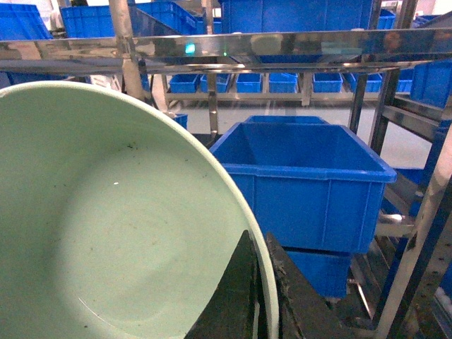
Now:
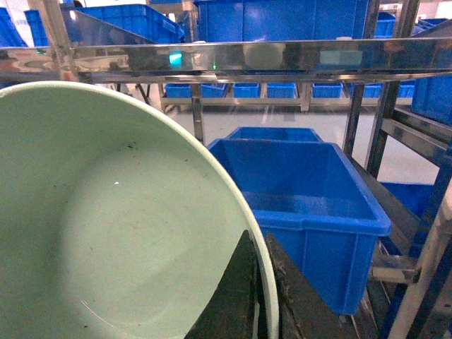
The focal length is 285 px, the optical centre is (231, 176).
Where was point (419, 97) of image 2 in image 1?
[417, 87]
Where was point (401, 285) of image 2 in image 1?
[403, 238]
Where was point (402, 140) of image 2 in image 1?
[401, 123]
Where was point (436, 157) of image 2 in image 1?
[430, 135]
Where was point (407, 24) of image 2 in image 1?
[407, 17]
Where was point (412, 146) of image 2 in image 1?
[410, 128]
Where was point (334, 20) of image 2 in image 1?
[343, 15]
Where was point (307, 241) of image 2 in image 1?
[330, 189]
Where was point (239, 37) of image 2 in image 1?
[258, 31]
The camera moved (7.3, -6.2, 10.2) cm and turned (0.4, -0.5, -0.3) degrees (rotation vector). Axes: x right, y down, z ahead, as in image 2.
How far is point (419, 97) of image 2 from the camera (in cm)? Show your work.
Same point in image 1: (417, 87)
Lens distortion: small
Without the rotation = (417, 87) rotated by (-0.4, 0.5, 0.3) degrees = (421, 90)
Parallax in y = 90 - 97 = -7 px, too small to triangulate
Estimated depth: about 103.8 cm
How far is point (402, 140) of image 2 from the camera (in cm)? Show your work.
Same point in image 1: (401, 123)
Lens distortion: small
Without the rotation = (401, 123) rotated by (-0.4, 0.5, 0.3) degrees = (404, 126)
Parallax in y = 126 - 140 = -14 px
Pixels from centre = 126 - 176 = -50 px
Depth = (focal length * move down - pixels from centre * move ahead) / parallax = (285 * (-6.2) - (-50) * 10.2) / (-14) = (-1767 - (-510)) / (-14) = -1257 / (-14) = 89.8 cm
